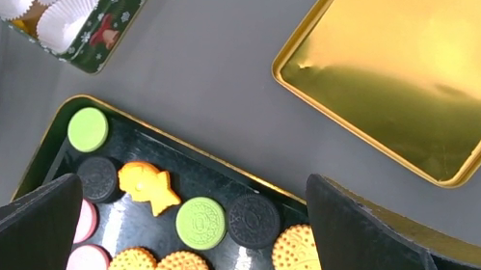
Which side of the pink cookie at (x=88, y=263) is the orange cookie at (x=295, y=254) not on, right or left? left
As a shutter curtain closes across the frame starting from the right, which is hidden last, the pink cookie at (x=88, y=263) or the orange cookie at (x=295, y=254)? the pink cookie
